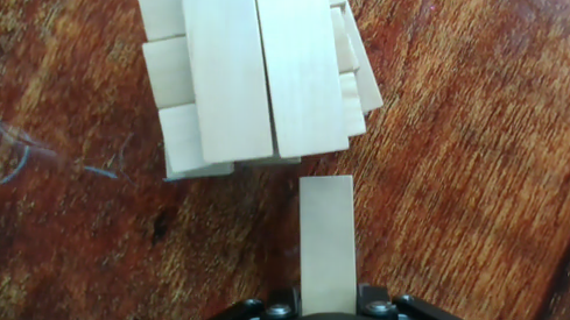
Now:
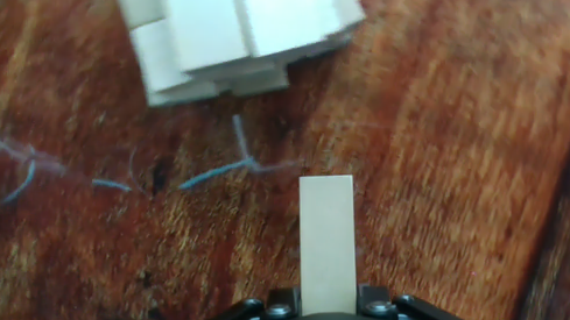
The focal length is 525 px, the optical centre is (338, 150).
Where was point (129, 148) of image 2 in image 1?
[135, 195]
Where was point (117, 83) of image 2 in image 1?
[129, 129]
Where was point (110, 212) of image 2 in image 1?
[107, 255]
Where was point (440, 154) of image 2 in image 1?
[440, 234]
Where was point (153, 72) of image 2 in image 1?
[174, 155]
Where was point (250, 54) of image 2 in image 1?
[276, 154]
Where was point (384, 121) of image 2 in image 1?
[389, 196]
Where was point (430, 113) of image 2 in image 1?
[435, 193]
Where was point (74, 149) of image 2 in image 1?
[78, 189]
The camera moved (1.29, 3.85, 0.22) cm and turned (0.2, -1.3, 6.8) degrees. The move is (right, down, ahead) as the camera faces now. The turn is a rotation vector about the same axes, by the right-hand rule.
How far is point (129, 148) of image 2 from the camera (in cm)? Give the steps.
Match in image 1: (135, 195)
Lens distortion: small
Corrected for the turn = (135, 195) rotated by (-0.2, 1.3, -6.8) degrees = (155, 219)
Parallax in y = 219 - 148 = 71 px
Pixels from centre = 219 - 150 = 69 px
Depth = (focal length * move down - pixels from centre * move ahead) / parallax = (525 * 3.85 - 69 * 0.22) / 71 = (2021.25 - 15.18) / 71 = 2006.07 / 71 = 28.3 cm
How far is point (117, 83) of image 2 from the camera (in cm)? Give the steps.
Match in image 1: (129, 129)
Lens distortion: small
Corrected for the turn = (129, 129) rotated by (-0.2, 1.3, -6.8) degrees = (142, 155)
Parallax in y = 155 - 83 = 72 px
Pixels from centre = 155 - 150 = 5 px
Depth = (focal length * move down - pixels from centre * move ahead) / parallax = (525 * 3.85 - 5 * 0.22) / 72 = (2021.25 - 1.1) / 72 = 2020.15 / 72 = 28.1 cm
